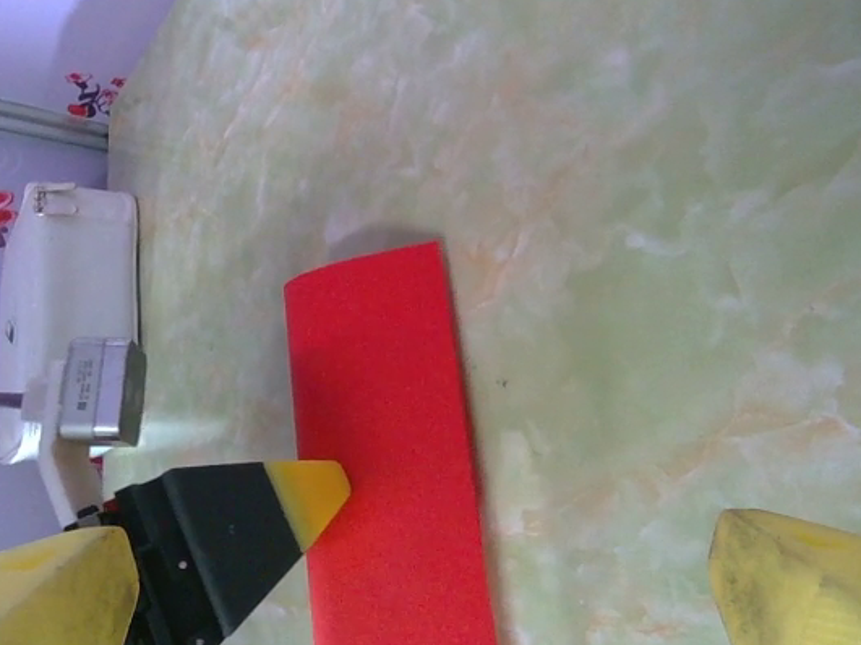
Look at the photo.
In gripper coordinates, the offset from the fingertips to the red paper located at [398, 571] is 6 millimeters left, 124 millimeters down and 107 millimeters forward.
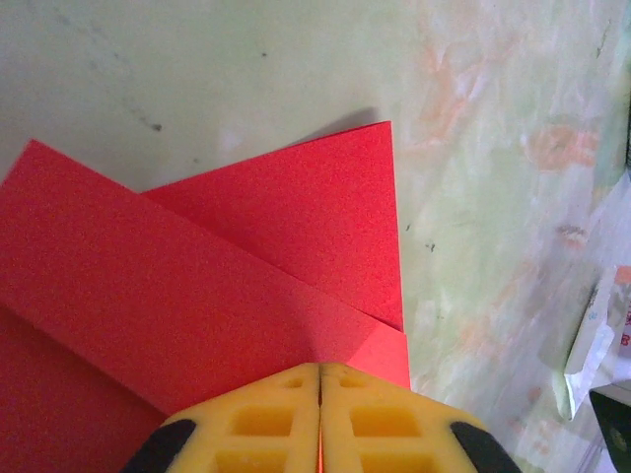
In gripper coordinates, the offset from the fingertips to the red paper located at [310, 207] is 2 millimeters left, 37 millimeters up and 7 millimeters forward.
